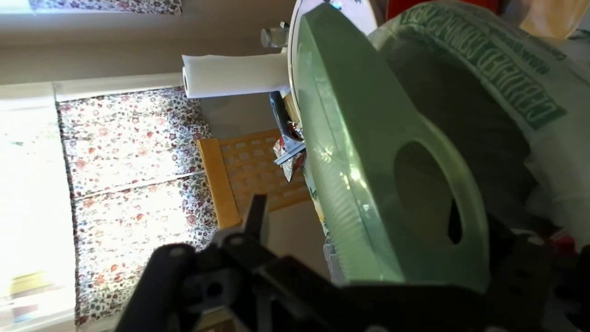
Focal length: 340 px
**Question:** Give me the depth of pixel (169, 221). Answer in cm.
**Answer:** About 156.1 centimetres from the camera.

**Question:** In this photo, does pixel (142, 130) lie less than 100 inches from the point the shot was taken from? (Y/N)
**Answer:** Y

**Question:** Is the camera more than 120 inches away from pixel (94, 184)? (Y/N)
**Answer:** N

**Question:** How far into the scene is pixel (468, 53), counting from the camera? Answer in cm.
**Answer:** 18.7 centimetres.

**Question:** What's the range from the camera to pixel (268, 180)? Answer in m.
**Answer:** Roughly 1.445 metres from the viewpoint.

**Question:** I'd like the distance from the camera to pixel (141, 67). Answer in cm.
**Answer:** 187.6 centimetres.

